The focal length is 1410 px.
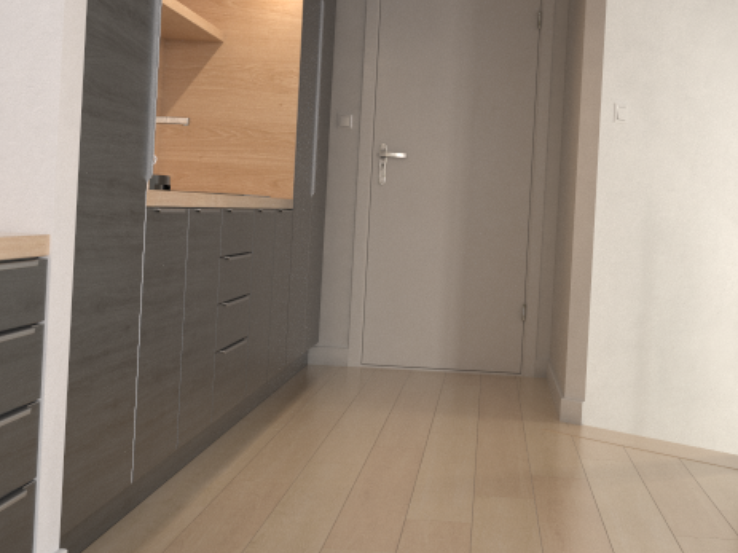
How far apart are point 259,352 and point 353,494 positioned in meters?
1.42

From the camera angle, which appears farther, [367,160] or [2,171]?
[367,160]

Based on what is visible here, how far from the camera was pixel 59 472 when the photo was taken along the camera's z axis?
295cm

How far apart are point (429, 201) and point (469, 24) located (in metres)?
0.94

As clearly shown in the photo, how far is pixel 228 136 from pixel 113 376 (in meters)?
2.93

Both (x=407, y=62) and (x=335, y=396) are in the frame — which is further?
(x=407, y=62)

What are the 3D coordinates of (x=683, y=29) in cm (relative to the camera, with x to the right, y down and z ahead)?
(134, -105, 594)

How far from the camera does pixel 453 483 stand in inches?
172

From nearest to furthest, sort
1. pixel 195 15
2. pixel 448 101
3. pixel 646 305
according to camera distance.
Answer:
1. pixel 195 15
2. pixel 646 305
3. pixel 448 101

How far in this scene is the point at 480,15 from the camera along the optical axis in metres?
7.24

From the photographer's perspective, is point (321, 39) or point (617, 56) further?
point (321, 39)

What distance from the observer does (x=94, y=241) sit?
3104mm

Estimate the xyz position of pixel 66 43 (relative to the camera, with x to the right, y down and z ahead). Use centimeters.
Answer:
(-60, -46, 280)

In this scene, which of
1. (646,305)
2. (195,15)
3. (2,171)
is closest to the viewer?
(2,171)

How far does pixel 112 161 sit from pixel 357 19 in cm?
426

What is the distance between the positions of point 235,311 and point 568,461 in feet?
4.11

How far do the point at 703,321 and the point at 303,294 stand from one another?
6.06 feet

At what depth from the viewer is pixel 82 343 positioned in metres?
3.06

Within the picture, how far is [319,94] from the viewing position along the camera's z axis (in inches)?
264

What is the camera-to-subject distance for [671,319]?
6019 millimetres

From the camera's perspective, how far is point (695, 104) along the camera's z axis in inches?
237

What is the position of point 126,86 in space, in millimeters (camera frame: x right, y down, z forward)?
(-560, -440, 3285)

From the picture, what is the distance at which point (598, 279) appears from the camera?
569 cm
